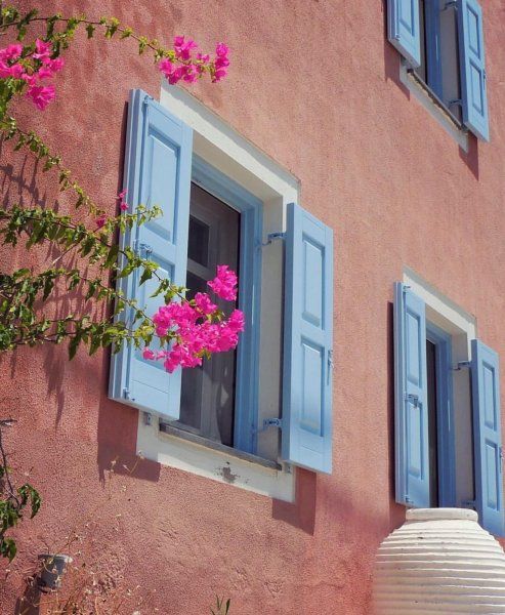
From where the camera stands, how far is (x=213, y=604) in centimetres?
441

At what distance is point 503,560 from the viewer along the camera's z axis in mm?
5191

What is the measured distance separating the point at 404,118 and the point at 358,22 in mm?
651

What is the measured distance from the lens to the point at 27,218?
11.4 feet

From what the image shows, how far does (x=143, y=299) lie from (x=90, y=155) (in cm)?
55

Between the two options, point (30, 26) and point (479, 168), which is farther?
point (479, 168)

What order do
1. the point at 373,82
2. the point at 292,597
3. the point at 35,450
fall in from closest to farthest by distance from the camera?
the point at 35,450 → the point at 292,597 → the point at 373,82

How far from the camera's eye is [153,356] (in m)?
3.59

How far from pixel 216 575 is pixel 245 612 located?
239 millimetres

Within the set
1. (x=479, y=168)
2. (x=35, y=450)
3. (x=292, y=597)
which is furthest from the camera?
(x=479, y=168)

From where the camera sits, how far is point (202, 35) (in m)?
5.02

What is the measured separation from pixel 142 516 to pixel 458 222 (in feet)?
12.1

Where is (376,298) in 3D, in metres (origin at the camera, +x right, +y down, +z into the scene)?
(0.62, -0.04, 5.99)

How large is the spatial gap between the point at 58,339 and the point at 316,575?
206cm

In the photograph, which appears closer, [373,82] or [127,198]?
[127,198]

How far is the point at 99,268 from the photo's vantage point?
410 cm

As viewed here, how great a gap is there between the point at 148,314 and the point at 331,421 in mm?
1343

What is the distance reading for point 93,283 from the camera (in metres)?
3.52

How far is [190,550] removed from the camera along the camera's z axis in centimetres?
434

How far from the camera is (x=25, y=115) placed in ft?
12.9

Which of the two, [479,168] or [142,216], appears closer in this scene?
[142,216]

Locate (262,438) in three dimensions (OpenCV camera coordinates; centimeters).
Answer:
(4, 55, 499)

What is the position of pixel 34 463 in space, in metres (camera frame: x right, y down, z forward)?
(-0.68, 0.48, 3.70)
